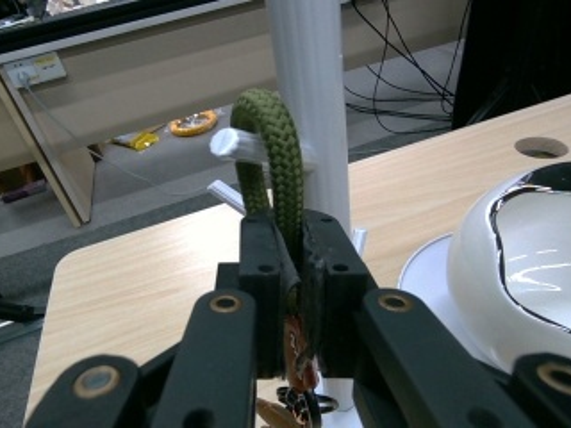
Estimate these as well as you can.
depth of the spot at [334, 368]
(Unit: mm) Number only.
84

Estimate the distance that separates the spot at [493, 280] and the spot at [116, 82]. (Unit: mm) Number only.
1413

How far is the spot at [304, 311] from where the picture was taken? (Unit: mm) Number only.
88

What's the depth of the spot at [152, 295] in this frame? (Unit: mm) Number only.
346

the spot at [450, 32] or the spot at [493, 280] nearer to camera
spot at [493, 280]

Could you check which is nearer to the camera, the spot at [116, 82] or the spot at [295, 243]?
spot at [295, 243]

